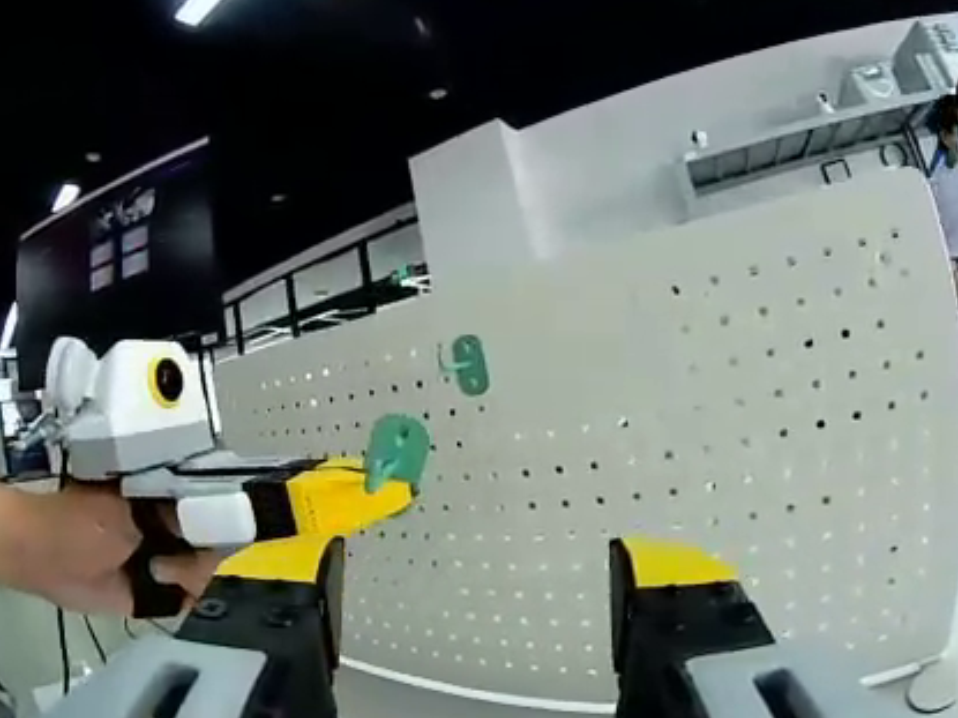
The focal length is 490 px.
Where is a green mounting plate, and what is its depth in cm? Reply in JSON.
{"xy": [465, 365], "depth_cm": 36.2}
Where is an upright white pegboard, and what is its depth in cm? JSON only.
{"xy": [693, 414], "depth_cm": 28.1}
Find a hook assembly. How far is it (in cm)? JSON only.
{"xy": [393, 444], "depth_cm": 19.0}
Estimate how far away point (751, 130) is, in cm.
230.7
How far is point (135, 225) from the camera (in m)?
0.701
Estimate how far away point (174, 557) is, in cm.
18.0
